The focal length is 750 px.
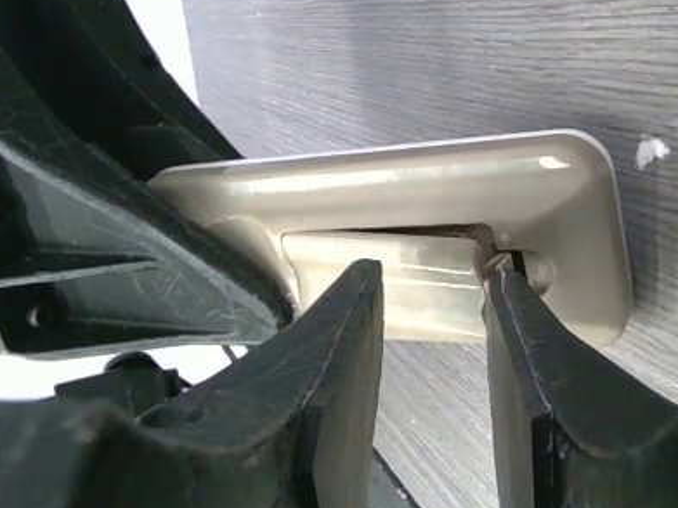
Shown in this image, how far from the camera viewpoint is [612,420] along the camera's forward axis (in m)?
0.073

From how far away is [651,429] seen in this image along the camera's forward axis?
7.0 centimetres

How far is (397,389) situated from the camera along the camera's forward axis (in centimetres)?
34.0

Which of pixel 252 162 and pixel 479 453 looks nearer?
pixel 252 162

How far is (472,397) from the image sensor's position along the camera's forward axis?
26.4cm

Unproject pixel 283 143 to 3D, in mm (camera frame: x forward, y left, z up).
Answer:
(439, 31, 65)

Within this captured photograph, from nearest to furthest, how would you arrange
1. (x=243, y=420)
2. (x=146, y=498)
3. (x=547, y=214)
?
(x=146, y=498) → (x=243, y=420) → (x=547, y=214)

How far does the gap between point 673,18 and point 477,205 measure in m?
0.054

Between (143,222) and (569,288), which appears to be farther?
(143,222)

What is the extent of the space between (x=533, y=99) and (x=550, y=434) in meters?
0.132

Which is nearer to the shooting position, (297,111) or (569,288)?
(569,288)

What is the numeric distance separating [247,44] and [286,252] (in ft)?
1.038

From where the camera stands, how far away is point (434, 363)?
29.0 cm

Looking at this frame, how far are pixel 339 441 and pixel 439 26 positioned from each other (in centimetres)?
15.9

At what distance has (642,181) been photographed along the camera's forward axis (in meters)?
0.151

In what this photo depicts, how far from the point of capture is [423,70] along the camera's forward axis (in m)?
0.240

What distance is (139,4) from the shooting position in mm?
714

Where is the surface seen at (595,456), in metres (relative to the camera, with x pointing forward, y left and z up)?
(0.045, -0.016, -0.012)

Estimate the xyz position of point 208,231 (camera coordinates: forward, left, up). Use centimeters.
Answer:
(19.7, 3.2, 0.6)

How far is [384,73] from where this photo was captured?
273 mm

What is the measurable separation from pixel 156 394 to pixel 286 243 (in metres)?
0.347

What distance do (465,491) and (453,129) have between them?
143mm

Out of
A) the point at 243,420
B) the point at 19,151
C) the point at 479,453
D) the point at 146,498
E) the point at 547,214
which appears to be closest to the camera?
the point at 146,498
